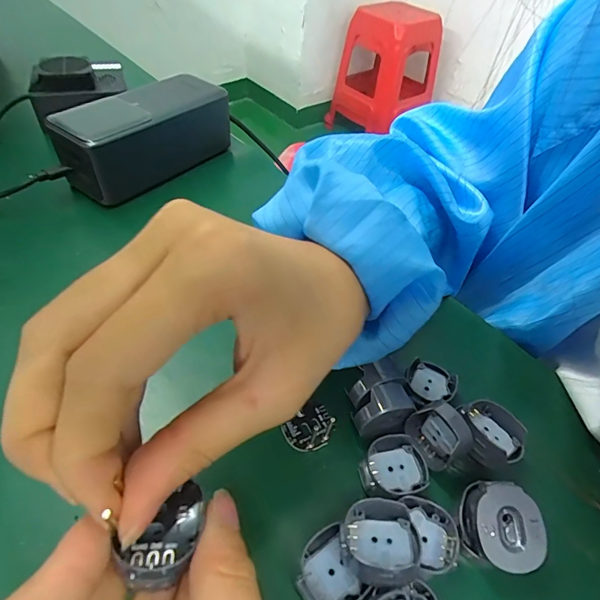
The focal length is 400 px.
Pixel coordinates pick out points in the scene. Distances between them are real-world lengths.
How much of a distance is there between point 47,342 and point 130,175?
0.739 ft

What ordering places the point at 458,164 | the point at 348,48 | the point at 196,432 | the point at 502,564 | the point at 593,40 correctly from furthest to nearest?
the point at 348,48 > the point at 458,164 > the point at 593,40 > the point at 502,564 > the point at 196,432

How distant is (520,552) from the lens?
145mm

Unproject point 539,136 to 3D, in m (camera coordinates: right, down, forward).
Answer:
(0.129, -0.089, 0.217)

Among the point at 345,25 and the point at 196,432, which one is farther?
the point at 345,25

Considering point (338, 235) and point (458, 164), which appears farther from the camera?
point (458, 164)

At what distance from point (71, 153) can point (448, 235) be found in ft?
0.840

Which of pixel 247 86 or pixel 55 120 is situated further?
pixel 247 86

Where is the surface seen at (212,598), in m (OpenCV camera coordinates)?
(-0.020, 0.070, 0.094)

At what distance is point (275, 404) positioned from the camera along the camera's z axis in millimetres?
122

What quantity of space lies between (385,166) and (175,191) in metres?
0.171

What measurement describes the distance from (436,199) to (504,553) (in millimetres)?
189

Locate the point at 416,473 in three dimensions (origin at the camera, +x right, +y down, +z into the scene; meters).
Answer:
(0.050, 0.075, 0.174)

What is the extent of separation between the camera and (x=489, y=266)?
256 millimetres

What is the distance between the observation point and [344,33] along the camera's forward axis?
182.7 centimetres

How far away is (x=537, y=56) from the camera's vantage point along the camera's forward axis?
0.710 ft

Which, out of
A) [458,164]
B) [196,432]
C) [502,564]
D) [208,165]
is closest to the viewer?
[196,432]

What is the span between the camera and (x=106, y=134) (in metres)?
0.262

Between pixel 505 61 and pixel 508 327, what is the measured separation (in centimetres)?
201.3

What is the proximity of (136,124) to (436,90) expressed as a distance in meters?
1.934

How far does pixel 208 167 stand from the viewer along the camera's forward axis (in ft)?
1.115

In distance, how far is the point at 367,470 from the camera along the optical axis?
6.72 inches

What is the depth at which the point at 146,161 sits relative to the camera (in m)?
0.296
